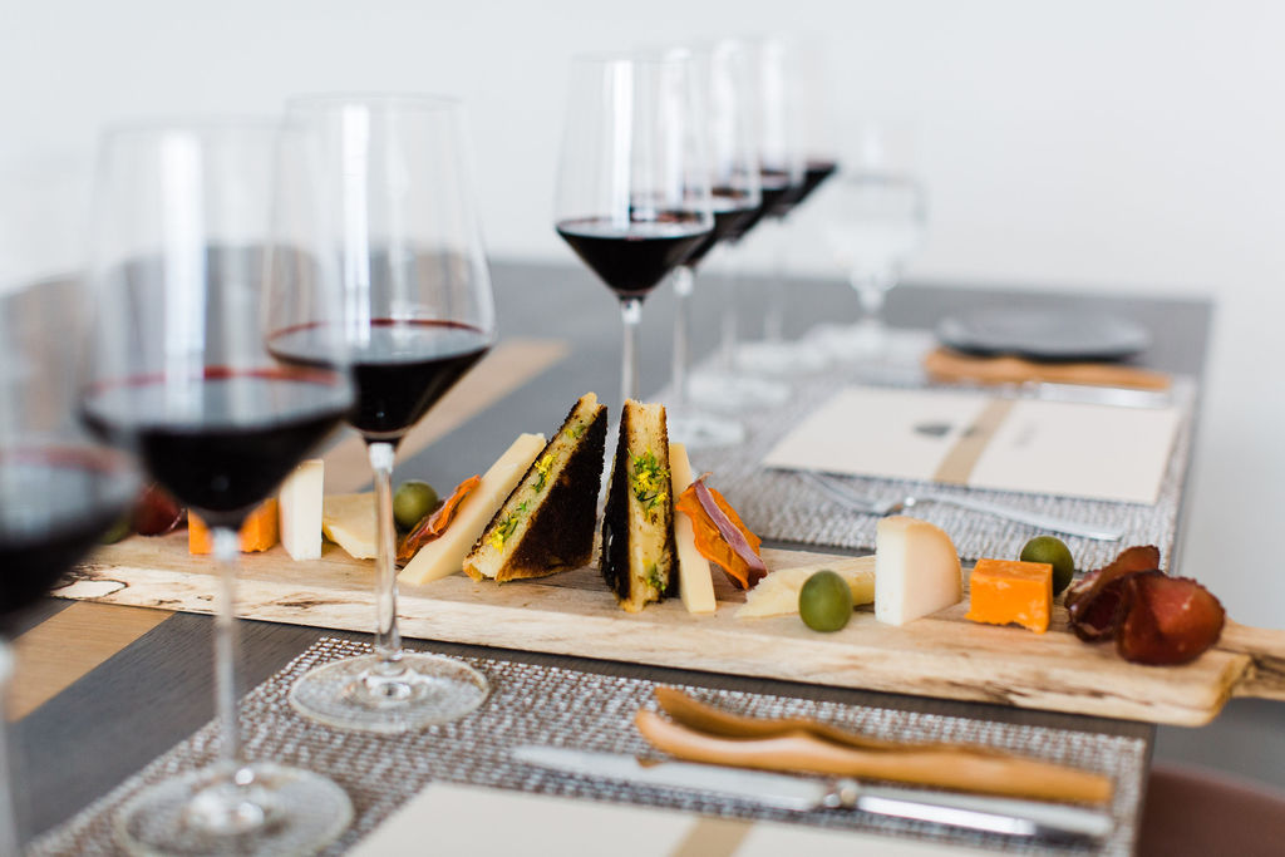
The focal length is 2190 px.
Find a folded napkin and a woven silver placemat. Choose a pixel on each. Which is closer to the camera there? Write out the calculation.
Folded napkin: at (1037, 372), depth ~ 144.9 cm
Woven silver placemat: at (966, 527), depth ~ 108.3 cm
Compare the depths: 108.3 < 144.9
Closer to the camera: woven silver placemat
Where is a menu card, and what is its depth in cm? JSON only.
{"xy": [986, 441], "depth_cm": 125.3}
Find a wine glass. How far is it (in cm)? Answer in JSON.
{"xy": [394, 356], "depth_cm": 84.7}
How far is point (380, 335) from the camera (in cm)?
84.4
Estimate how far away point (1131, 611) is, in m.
0.885
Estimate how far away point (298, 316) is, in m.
0.764
